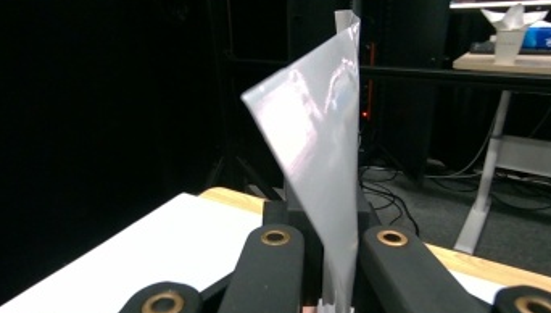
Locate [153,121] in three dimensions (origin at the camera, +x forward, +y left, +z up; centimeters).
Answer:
(131.3, 45.0, 12.8)

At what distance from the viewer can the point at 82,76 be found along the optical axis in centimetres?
106.9

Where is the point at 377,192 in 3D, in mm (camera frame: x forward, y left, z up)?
(1808, -534, -190)

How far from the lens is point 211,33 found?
4.541 ft

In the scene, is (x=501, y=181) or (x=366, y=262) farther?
(x=501, y=181)

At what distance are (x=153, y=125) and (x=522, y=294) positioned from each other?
1359 millimetres

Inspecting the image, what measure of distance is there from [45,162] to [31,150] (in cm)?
5.0

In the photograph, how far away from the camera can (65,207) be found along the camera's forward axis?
107.8 centimetres

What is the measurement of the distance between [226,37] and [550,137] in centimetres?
145.3

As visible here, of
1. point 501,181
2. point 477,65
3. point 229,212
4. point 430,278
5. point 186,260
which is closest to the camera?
point 430,278

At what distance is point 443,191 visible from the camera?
177.7 centimetres

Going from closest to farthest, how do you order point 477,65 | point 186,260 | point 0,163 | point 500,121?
point 186,260
point 0,163
point 477,65
point 500,121

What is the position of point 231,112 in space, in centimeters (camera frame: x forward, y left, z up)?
(152.1, 18.9, 18.9)

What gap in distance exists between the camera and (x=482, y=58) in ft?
3.579

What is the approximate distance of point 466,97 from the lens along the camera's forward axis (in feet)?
5.697

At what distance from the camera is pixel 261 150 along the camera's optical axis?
1.589 metres

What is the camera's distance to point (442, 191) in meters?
1.778

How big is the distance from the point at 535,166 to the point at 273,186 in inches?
43.33

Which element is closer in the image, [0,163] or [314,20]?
[0,163]

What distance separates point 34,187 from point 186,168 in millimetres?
577

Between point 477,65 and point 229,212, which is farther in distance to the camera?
point 477,65

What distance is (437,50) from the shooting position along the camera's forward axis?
53.07 inches

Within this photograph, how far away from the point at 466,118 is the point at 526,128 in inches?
11.20
